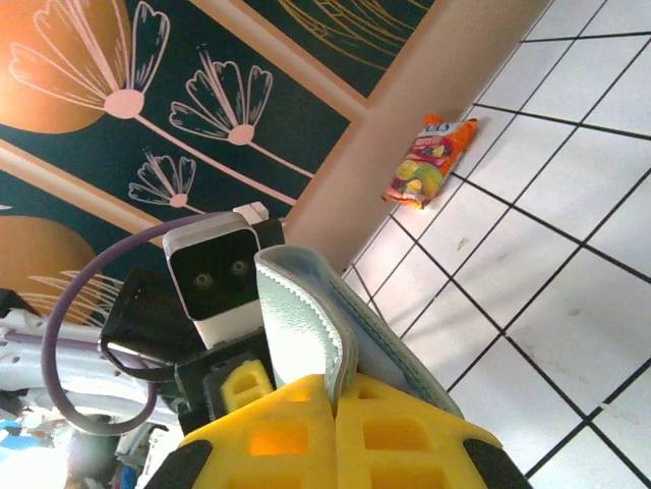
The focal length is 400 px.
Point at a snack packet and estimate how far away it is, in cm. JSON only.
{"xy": [432, 155], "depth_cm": 53.7}
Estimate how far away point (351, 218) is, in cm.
69.2
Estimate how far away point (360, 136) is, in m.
0.646
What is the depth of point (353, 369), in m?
0.083
